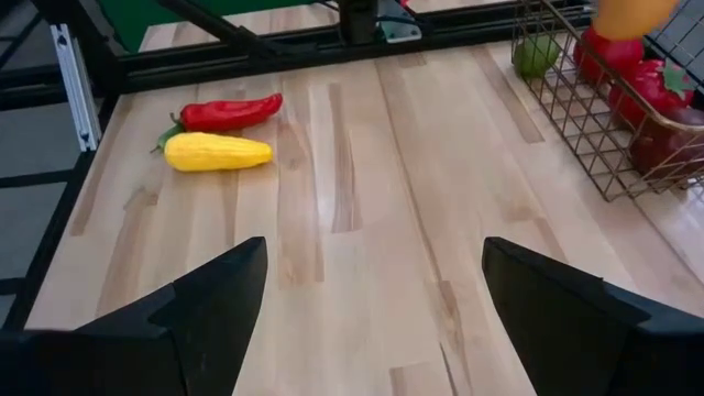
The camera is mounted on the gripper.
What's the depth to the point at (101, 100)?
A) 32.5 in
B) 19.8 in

B) 19.8 in

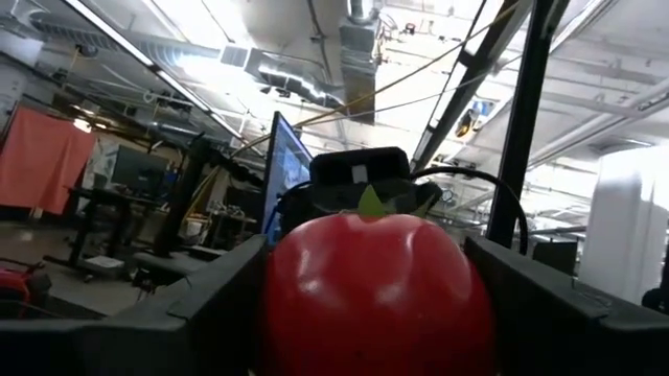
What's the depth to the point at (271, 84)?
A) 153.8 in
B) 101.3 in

A) 153.8 in

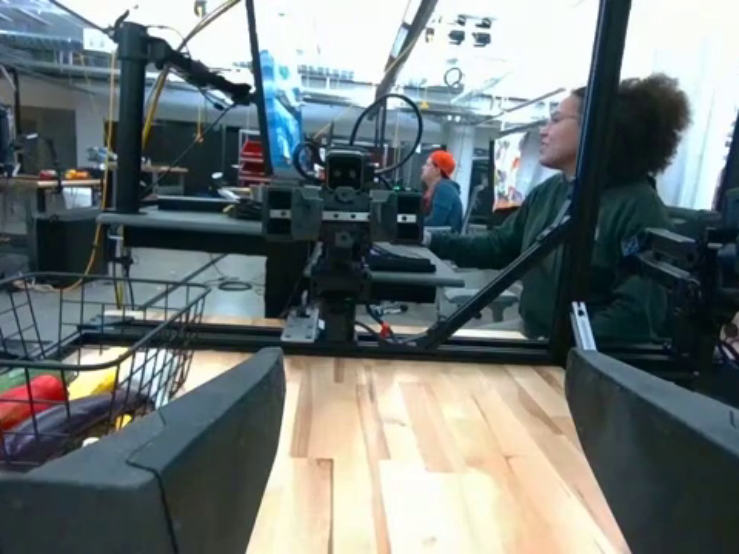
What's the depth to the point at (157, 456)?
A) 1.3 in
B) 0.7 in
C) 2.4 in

C) 2.4 in

